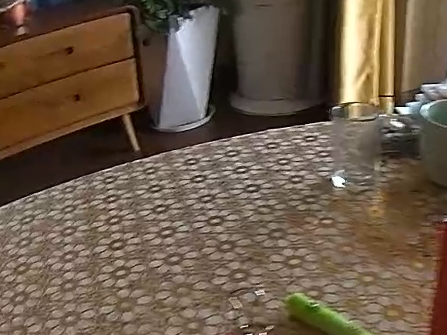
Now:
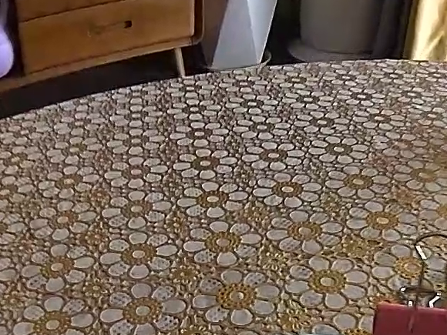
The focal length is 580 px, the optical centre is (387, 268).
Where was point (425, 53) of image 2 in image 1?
[354, 91]
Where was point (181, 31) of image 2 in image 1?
[127, 99]
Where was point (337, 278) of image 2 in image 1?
[200, 322]
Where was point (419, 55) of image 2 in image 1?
[346, 95]
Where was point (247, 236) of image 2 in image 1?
[143, 298]
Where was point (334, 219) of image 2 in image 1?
[204, 278]
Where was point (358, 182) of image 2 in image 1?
[226, 247]
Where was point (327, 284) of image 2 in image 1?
[193, 327]
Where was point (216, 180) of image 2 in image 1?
[124, 257]
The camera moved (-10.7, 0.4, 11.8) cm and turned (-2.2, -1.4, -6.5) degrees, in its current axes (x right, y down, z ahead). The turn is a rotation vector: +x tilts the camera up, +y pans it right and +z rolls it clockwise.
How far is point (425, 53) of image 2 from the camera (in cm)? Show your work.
Same point in image 1: (354, 91)
Lens distortion: too large to triangulate
Depth by eye ≈ 161.8 cm
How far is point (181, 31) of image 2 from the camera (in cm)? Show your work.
Same point in image 1: (127, 99)
Lens distortion: too large to triangulate
Depth by eye ≈ 141.9 cm
